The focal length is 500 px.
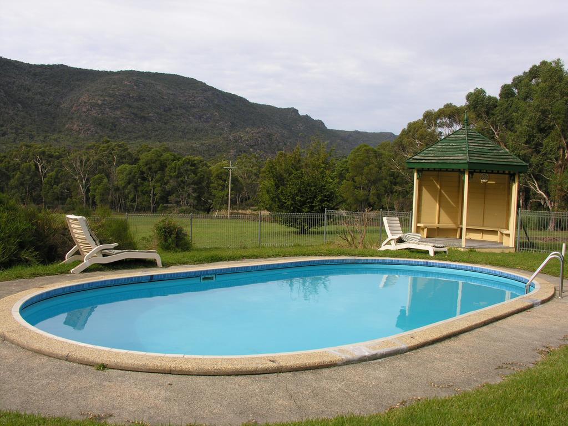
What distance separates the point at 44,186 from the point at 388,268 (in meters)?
43.4

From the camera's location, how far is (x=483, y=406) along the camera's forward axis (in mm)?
3879

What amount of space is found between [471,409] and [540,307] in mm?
5225

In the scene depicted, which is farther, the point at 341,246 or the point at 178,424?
the point at 341,246

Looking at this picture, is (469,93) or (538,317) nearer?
(538,317)

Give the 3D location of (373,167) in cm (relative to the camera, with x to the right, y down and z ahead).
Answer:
(758, -385, 4247)

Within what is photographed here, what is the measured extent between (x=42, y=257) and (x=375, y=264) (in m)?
8.60

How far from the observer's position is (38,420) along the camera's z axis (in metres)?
3.60

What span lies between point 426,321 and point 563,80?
29498mm

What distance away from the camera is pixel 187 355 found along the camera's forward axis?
5113 millimetres

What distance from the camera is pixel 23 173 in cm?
4738

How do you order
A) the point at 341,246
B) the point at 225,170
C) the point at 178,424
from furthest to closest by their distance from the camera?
1. the point at 225,170
2. the point at 341,246
3. the point at 178,424

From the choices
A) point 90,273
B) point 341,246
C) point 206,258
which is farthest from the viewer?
point 341,246

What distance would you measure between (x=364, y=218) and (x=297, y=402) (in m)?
13.2

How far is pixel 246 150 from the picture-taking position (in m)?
77.1

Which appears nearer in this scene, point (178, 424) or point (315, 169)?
point (178, 424)

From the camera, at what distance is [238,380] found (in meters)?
4.68

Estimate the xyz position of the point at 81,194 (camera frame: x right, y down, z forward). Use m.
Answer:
(-20.19, -1.85, 49.66)

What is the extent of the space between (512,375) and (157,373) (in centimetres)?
343

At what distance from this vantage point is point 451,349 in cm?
578

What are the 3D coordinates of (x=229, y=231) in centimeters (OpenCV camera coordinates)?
(-250, 83, 2300)

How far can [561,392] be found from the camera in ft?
13.4

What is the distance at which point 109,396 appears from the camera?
13.8 ft
